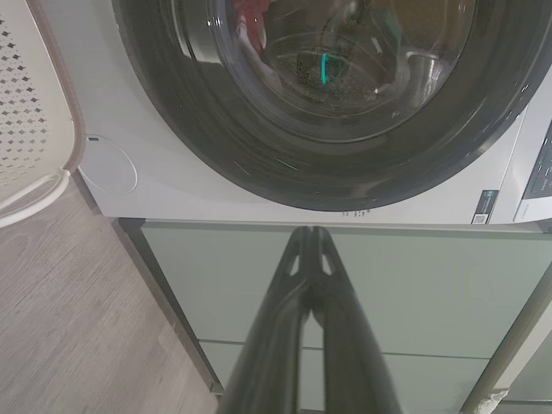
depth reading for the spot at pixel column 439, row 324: 66.3 centimetres
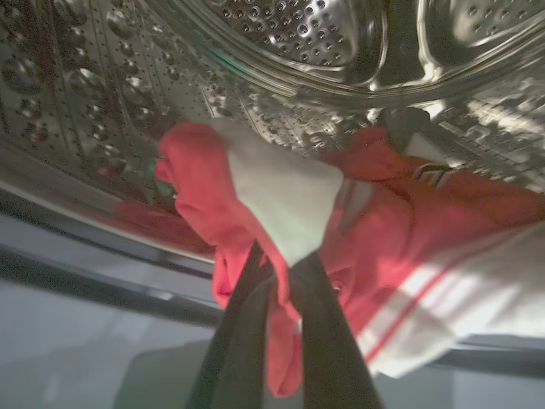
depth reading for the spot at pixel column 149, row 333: 15.0 centimetres
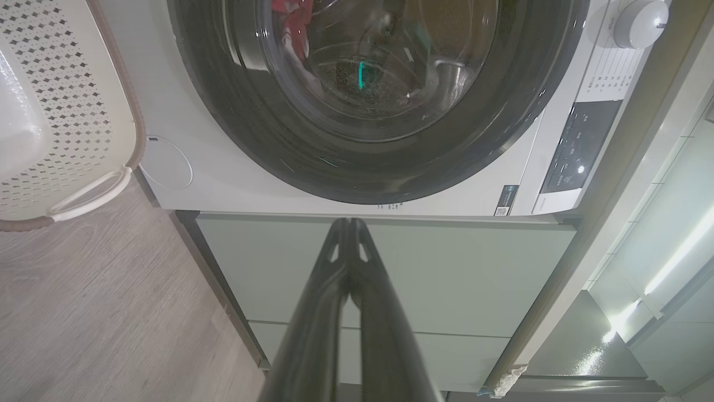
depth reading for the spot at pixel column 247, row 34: 36.7 centimetres
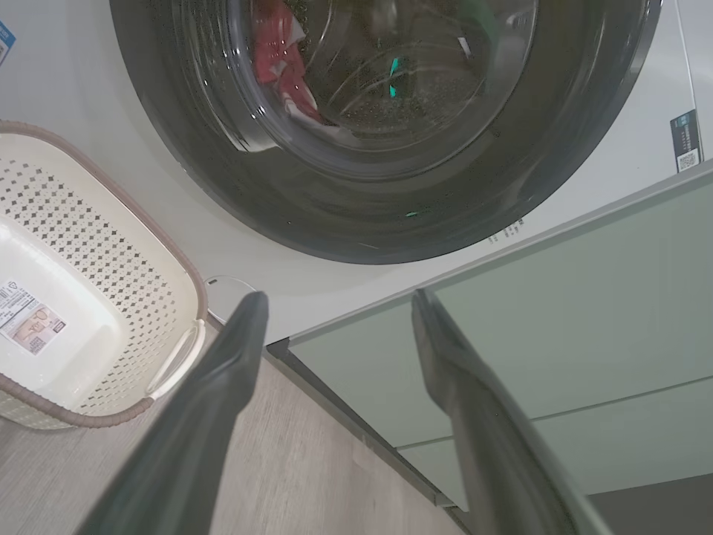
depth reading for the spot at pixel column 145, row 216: 46.3 centimetres
